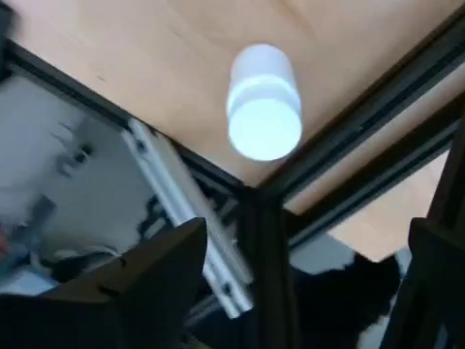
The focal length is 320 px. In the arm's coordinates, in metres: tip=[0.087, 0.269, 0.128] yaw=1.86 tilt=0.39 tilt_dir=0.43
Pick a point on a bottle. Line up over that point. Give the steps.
Bottle: at (263, 101)
Spot straight below the gripper: (289, 121)
Offset right in the image ≈ -0.013 m
Offset up in the image ≈ 0.010 m
Image right, in the arm's axes = (cos(yaw), sin(yaw)) = (cos(1.86), sin(1.86)) = (-0.285, 0.958)
Image up, in the arm's axes = (-sin(yaw), cos(yaw)) = (-0.958, -0.285)
Move = offset right × image right + offset up × image up = -0.013 × (-0.285, 0.958) + 0.010 × (-0.958, -0.285) = (-0.006, -0.015) m
Goal = tip + move = (0.087, 0.269) + (-0.006, -0.015) = (0.081, 0.254) m
Distance to move = √((-0.006)² + (-0.015)²) = 0.016 m
Lined up before the move (within 0.02 m)? 0.016 < 0.02, so yes
